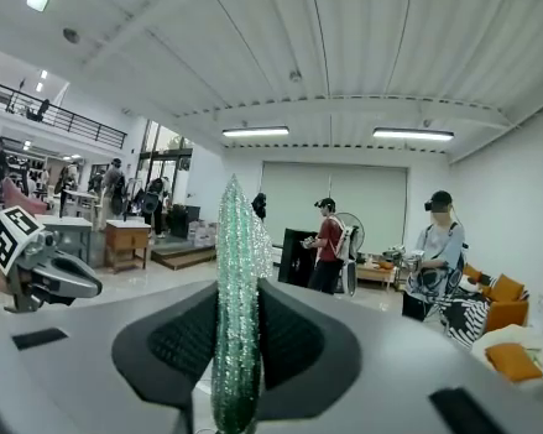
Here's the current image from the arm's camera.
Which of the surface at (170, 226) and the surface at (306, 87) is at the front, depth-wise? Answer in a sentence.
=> Between the surface at (170, 226) and the surface at (306, 87), the lens is nearest to the surface at (306, 87).
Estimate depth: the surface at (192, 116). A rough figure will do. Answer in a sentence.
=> The scene depth at the surface at (192, 116) is 3.0 m.
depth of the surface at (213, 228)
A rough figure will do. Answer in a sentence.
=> The surface at (213, 228) is at a depth of 4.7 m.
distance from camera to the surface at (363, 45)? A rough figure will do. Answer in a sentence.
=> From the viewpoint of this photo, the surface at (363, 45) is 1.3 m away.
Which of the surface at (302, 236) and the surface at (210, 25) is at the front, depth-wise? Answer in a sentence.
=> In the comparison between the surface at (302, 236) and the surface at (210, 25), the closer to the camera is the surface at (210, 25).
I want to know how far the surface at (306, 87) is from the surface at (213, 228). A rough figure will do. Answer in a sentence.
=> As the crow flies, the surface at (306, 87) to the surface at (213, 228) is 3.8 m.
